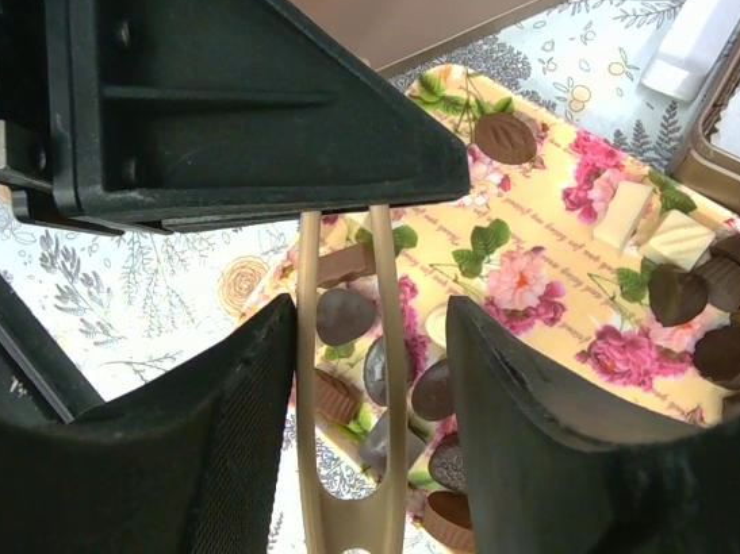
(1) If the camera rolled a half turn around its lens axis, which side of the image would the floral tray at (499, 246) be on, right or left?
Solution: left
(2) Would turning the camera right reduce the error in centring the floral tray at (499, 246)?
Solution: yes
